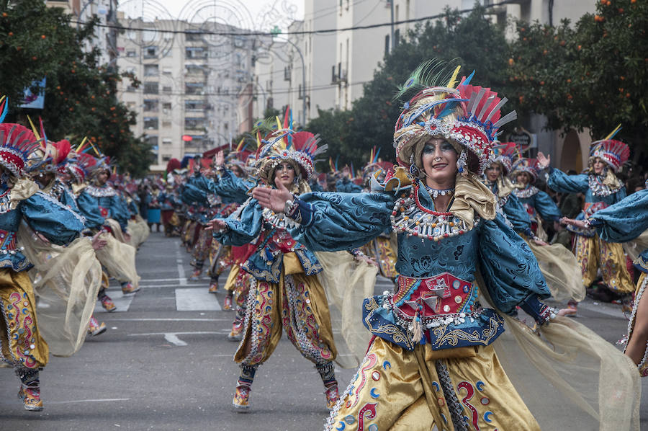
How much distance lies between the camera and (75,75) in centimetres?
1966

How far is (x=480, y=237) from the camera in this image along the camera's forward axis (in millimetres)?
4730

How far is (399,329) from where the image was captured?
4523 mm

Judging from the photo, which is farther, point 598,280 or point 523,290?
point 598,280

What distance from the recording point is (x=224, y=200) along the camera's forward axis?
39.8ft

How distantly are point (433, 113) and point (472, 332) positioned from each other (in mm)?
1155

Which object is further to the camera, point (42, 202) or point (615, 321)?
point (615, 321)

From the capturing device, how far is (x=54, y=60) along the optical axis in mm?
15703

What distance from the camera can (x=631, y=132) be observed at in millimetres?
16125

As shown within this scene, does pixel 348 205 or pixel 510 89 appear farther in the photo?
pixel 510 89

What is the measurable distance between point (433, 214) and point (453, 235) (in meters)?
0.16

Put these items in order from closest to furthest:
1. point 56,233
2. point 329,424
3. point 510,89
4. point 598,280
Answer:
1. point 329,424
2. point 56,233
3. point 598,280
4. point 510,89

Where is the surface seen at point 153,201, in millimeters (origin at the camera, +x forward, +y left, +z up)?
(38500, 7105, 586)

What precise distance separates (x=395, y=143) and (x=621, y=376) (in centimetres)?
161

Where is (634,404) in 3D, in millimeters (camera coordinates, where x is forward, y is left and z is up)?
(4430, -1491, -907)

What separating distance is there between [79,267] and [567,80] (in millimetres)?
11855

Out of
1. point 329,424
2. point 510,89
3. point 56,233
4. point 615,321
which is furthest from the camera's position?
point 510,89

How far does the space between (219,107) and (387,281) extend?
32.0 m

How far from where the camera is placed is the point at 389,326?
4.52 metres

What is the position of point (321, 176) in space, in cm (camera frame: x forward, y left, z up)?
(2084, 6, 89)

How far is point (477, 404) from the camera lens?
4.33 meters

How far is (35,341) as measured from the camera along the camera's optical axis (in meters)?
6.88

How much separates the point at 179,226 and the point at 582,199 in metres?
17.8
